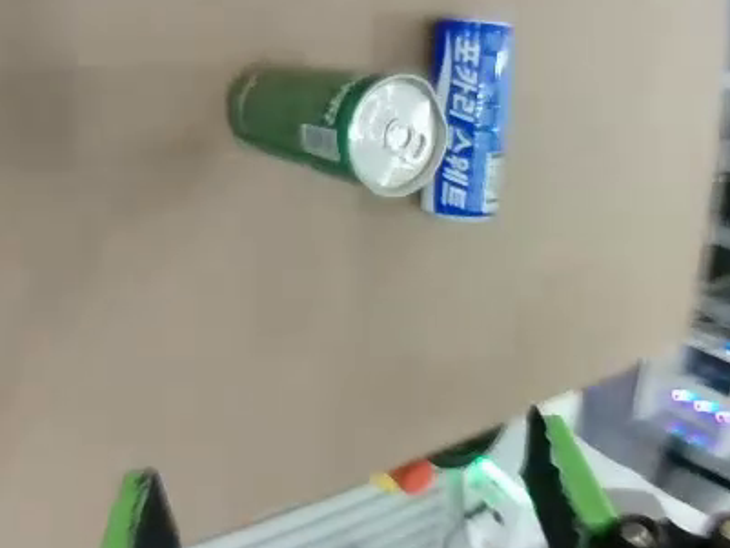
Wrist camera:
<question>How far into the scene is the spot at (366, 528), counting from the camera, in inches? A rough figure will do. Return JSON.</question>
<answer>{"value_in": 29}</answer>
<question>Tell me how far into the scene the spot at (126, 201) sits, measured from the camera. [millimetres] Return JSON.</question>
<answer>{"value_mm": 341}</answer>
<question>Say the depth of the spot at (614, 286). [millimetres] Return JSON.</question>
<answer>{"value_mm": 629}</answer>
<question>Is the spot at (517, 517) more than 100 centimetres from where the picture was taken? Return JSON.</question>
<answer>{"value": false}</answer>
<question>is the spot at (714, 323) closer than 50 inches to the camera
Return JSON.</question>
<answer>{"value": false}</answer>
